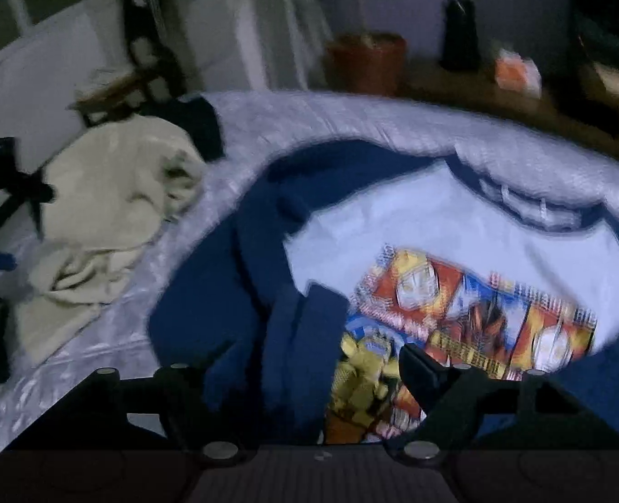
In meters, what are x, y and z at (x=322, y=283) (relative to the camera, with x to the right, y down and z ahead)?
(0.010, 0.025, 0.263)

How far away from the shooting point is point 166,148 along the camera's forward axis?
0.345 m

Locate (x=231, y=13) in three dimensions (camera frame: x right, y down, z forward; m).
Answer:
(-0.281, -0.844, 0.961)

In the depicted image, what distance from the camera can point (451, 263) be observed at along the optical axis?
25.3 centimetres

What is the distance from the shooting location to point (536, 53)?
84.6 centimetres

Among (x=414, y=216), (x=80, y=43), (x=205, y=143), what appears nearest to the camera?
(x=414, y=216)

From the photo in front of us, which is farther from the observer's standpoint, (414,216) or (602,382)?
(414,216)

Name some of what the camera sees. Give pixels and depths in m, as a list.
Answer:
- cream garment (114, 220): 0.361 m
- quilted silver bed cover (109, 339): 0.255 m

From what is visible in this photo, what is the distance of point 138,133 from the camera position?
1.323 feet

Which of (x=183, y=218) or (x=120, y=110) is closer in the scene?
(x=183, y=218)

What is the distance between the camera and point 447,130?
16.16 inches

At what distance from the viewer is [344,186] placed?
32.6 centimetres

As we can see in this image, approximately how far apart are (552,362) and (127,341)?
0.328 m

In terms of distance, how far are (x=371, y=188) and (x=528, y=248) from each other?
0.158 metres

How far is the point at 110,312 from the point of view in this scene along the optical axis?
27.8 cm

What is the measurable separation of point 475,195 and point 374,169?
0.106 meters

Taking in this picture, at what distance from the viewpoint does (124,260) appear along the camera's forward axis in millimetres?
303

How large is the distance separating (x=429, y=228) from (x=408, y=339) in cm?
11.2
